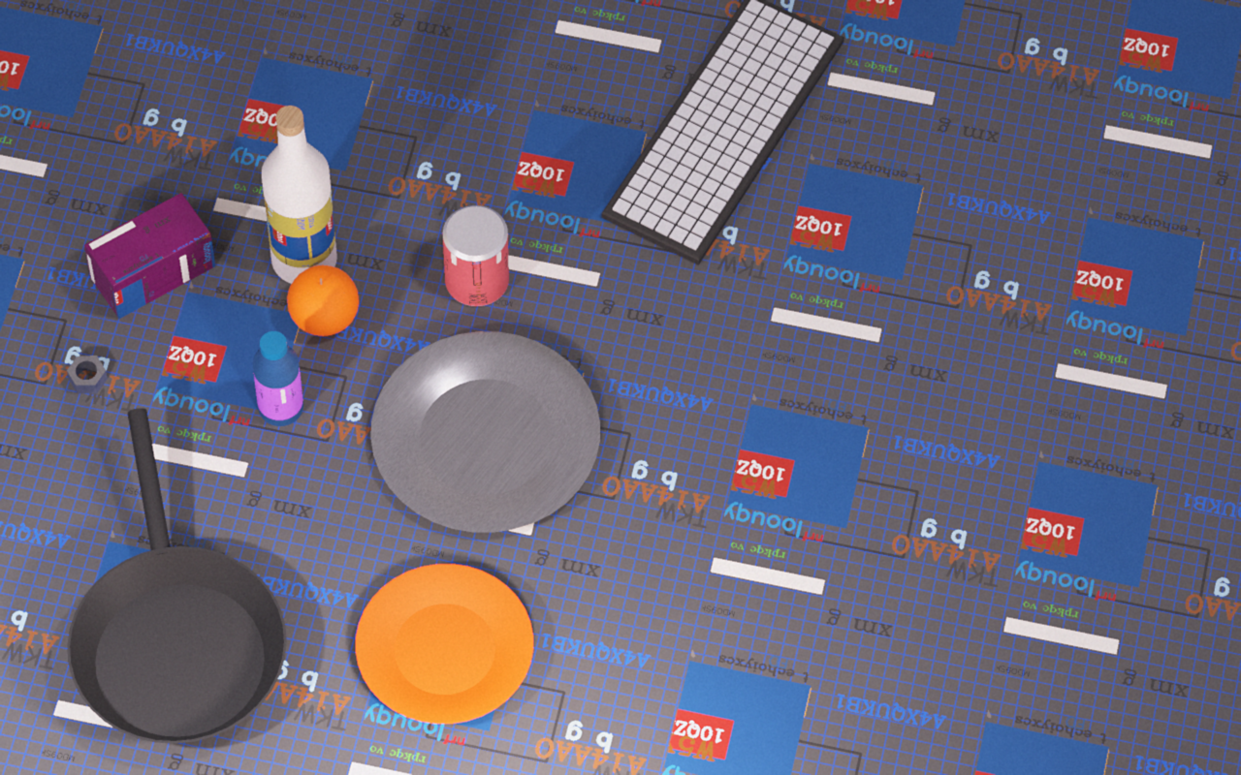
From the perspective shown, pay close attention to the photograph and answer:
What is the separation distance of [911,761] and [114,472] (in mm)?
957

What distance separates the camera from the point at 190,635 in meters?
4.90

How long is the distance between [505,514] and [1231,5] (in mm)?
1114

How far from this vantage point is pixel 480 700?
485.5 cm

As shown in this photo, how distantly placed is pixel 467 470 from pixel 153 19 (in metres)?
0.72

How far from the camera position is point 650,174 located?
518.4 centimetres

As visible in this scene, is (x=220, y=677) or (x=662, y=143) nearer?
(x=220, y=677)

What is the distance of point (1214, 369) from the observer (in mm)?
5082

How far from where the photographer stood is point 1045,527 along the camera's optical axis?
16.339ft

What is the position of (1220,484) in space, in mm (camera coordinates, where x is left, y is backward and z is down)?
(-678, -5009, 110)

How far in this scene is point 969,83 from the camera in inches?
207.48

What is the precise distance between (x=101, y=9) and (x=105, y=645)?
0.85m

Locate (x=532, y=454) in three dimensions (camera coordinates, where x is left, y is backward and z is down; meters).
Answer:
(0.099, -5.015, 0.076)

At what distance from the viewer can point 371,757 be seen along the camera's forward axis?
4835mm

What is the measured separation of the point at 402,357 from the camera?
5080 mm
